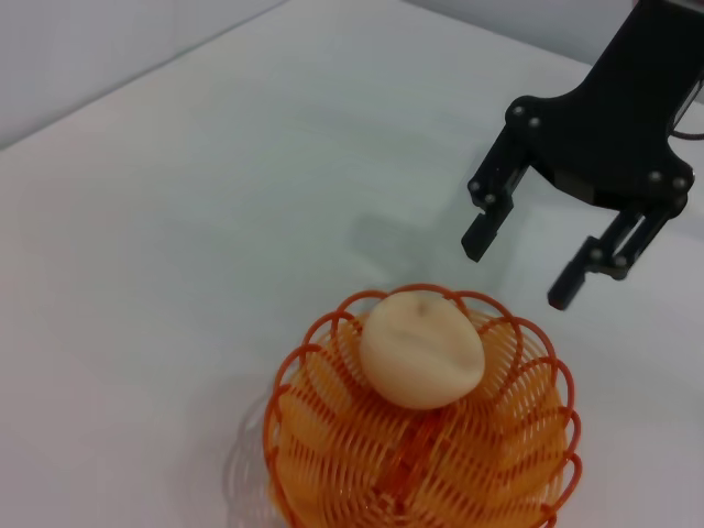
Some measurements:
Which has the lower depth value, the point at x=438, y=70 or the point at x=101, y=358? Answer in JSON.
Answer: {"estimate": "point at x=101, y=358"}
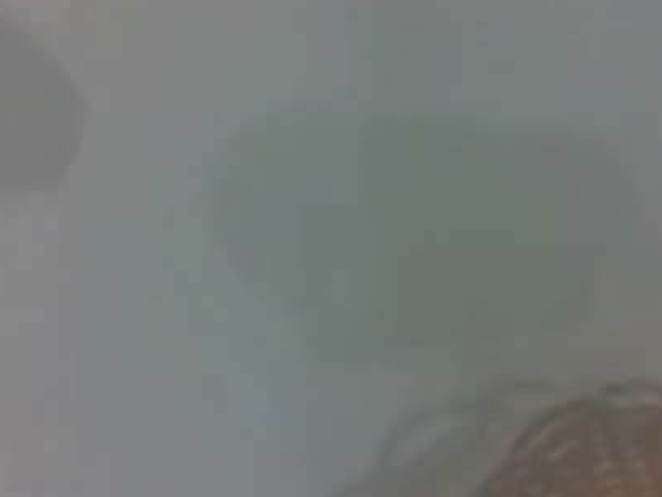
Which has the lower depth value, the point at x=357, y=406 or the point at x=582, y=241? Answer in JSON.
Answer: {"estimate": "point at x=357, y=406"}
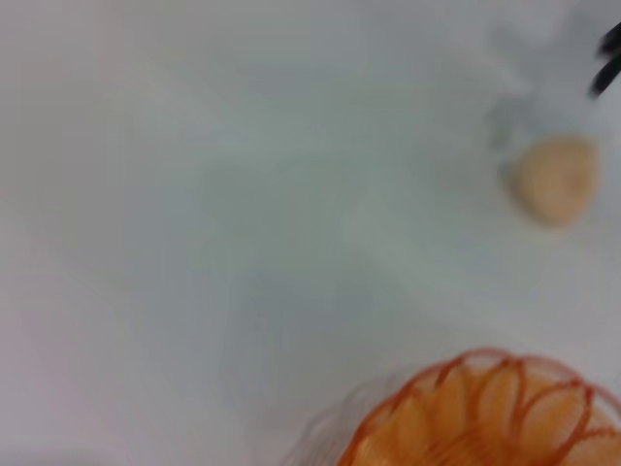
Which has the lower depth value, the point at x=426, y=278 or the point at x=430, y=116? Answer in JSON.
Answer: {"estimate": "point at x=426, y=278"}
